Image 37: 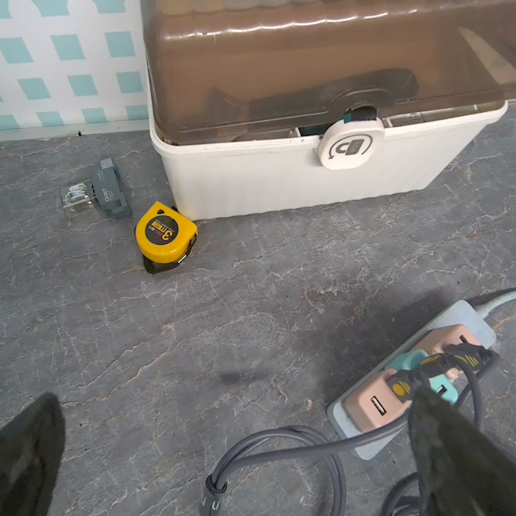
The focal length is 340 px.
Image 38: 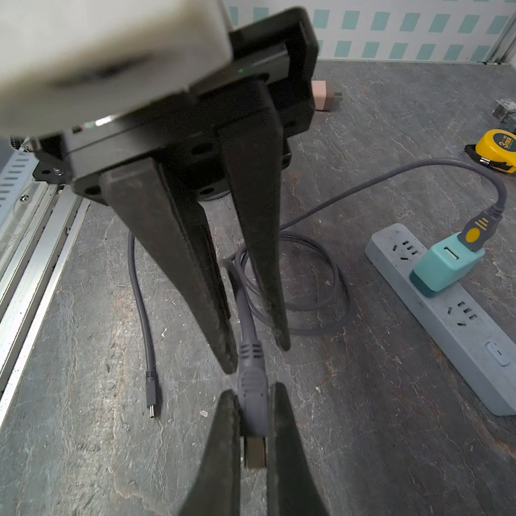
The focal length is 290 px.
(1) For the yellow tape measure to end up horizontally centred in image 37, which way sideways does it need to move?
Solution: right
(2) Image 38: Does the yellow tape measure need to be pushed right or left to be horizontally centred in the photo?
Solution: left
